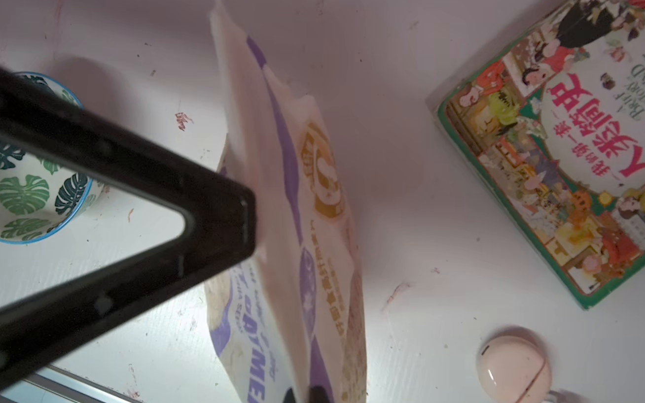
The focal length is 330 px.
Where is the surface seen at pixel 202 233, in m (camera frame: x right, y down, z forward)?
(-0.026, 0.006, 0.069)

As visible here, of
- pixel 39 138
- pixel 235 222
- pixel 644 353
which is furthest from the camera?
pixel 644 353

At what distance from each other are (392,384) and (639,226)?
22.1 cm

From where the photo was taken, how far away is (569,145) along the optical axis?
0.891 feet

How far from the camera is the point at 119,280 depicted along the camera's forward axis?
0.191ft

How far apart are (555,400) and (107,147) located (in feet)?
1.11

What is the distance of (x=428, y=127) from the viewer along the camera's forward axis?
0.28m

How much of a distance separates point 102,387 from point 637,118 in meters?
0.48

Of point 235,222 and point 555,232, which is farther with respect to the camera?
point 555,232

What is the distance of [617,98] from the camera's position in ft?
0.89

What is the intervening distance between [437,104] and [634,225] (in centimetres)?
17.2

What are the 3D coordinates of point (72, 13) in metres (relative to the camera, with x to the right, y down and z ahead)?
(-0.232, -0.162, 0.300)

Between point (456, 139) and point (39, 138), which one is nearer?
point (39, 138)

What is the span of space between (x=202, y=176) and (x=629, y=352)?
1.135 ft

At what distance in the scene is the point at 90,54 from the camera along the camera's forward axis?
0.30 meters

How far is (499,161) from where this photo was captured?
0.893 feet

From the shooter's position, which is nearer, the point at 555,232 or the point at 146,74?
the point at 555,232

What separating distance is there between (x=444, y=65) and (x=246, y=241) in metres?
0.27

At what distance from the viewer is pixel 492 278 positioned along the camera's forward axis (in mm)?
273

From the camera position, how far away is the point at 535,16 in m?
0.29

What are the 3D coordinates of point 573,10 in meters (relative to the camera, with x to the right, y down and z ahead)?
(0.181, -0.129, 0.260)

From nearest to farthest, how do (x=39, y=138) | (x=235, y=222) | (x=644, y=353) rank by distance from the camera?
(x=39, y=138)
(x=235, y=222)
(x=644, y=353)

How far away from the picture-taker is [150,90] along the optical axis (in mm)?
293
